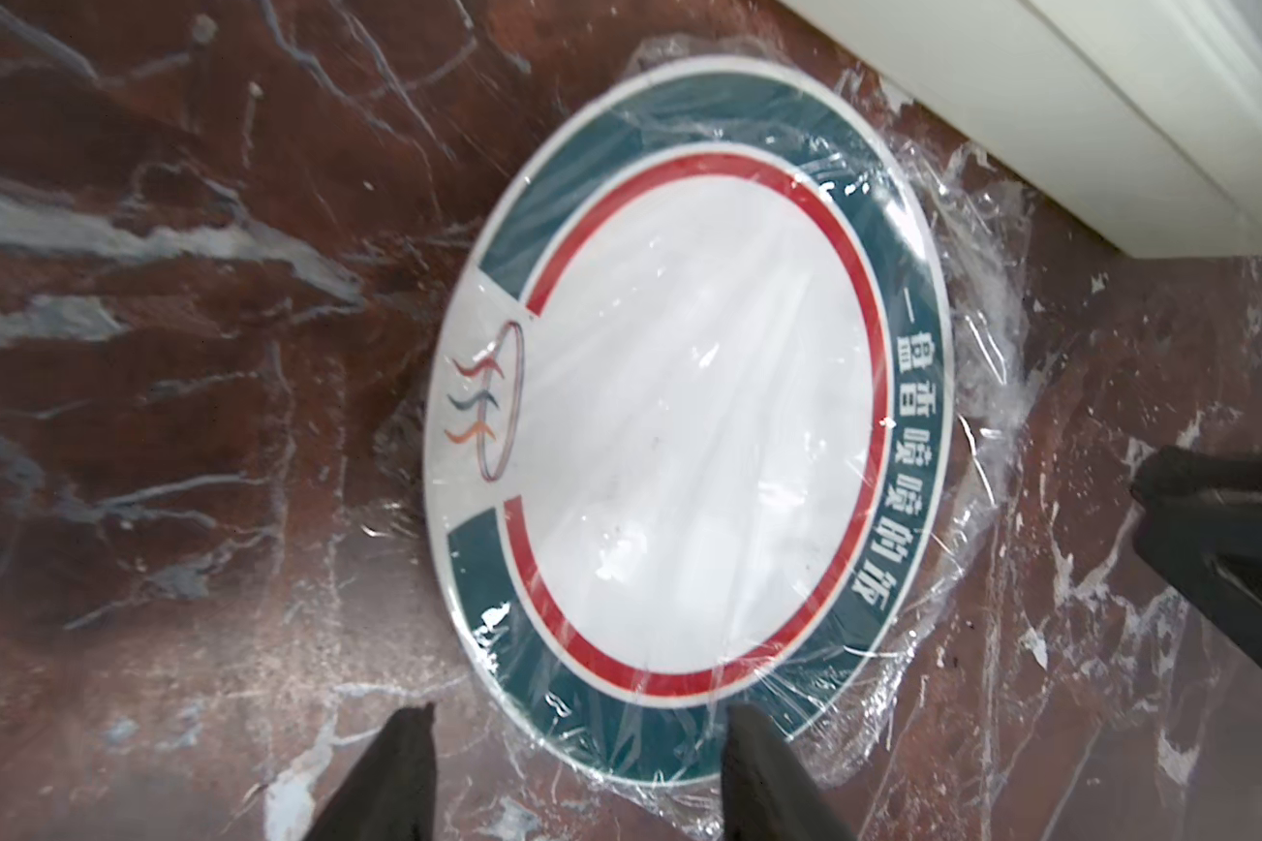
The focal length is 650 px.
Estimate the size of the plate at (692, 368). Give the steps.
True size ≈ 17.8 cm
Opposite edges: (605, 777), (771, 63)
Size in the image = √((771 − 605)² + (777 − 63)²) = 733 px
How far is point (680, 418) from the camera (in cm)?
18.4
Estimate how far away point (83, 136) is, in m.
0.120
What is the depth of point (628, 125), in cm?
15.3
